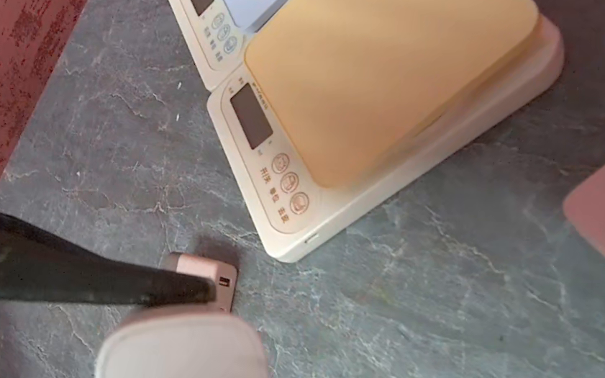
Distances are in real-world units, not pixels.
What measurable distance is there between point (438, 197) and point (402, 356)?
0.078 metres

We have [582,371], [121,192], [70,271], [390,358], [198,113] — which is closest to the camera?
[70,271]

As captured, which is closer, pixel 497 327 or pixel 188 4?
pixel 497 327

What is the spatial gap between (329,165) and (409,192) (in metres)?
0.046

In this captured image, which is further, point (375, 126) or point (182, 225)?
point (182, 225)

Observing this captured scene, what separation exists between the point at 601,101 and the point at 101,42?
0.437m

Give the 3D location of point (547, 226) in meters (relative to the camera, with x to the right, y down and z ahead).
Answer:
(0.105, 0.015, 0.254)

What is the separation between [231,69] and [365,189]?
140 millimetres

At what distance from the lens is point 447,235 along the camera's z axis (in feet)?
0.893

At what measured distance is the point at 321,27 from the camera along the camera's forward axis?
304mm

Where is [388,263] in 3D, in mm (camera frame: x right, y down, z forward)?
(43, 37, 281)

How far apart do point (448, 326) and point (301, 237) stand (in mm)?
83

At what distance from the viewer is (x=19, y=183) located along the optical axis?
510mm

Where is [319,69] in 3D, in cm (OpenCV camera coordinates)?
(0.8, -6.6, 29.5)

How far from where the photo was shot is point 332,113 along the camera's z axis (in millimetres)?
283

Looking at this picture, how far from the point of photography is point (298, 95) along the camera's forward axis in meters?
0.298

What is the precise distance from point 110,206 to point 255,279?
0.175 meters

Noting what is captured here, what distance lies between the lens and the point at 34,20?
0.543 metres

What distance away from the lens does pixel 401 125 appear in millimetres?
262

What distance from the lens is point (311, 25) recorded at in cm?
30.8

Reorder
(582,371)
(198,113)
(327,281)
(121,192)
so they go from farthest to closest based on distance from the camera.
1. (121,192)
2. (198,113)
3. (327,281)
4. (582,371)

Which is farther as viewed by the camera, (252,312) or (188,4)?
(188,4)

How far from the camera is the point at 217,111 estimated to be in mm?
349
